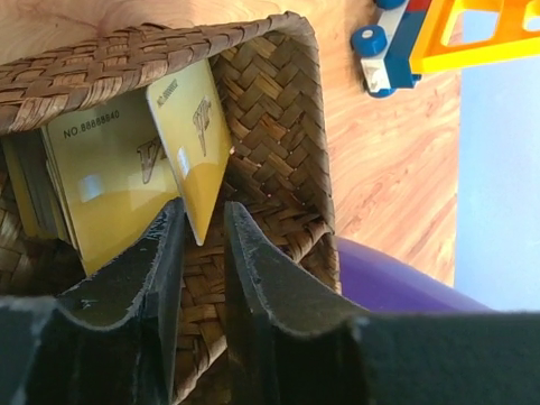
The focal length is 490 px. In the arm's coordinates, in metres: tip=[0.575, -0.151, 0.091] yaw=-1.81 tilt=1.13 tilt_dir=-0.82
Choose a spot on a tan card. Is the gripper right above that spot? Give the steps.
Tan card: at (180, 94)
Going straight down, the gripper lands at: (111, 196)
Gap right in the image ≈ 0.014 m
Gap up in the image ≈ 0.037 m
Image right, in the arm's axes = (cos(yaw), sin(yaw)) = (cos(-1.81), sin(-1.81)) = (-0.237, -0.972)
Image up, in the arm's axes = (-sin(yaw), cos(yaw)) = (0.972, -0.237)
Move = gap right × image right + gap up × image up = 0.014 × (-0.237, -0.972) + 0.037 × (0.972, -0.237) = (0.033, -0.022) m
New position = tip + move = (0.575, -0.151) + (0.033, -0.022) = (0.608, -0.173) m
Distance to move = √(0.033² + (-0.022)²) = 0.040 m
Lined up (within 0.02 m)? 0.040 ≥ 0.02, so no
